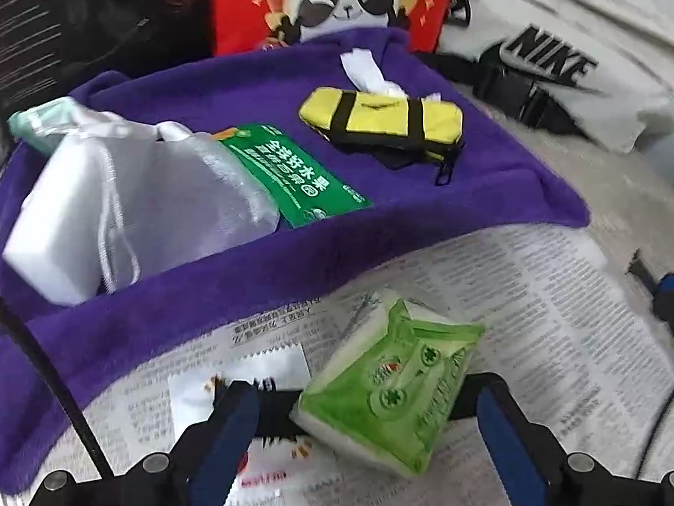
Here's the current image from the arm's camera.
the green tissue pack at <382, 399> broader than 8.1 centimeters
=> no
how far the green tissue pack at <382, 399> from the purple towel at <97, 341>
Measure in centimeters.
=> approx. 12.1 centimeters
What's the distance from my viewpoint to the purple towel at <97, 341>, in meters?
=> approx. 0.128 meters
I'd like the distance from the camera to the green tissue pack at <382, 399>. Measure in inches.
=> approx. 5.1 inches
